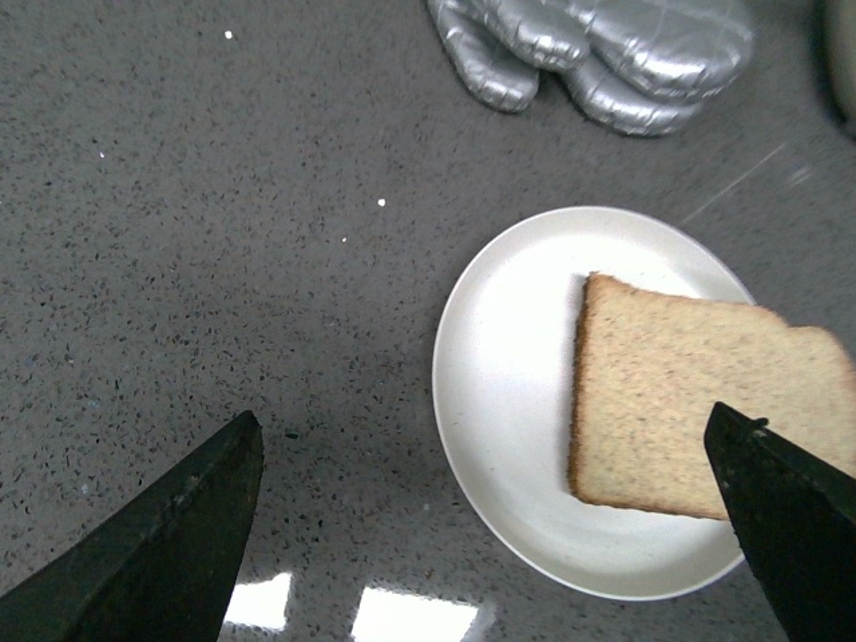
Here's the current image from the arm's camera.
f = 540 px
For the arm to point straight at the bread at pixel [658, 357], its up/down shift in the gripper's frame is 0.08 meters down.
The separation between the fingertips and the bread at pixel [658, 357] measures 0.19 meters.
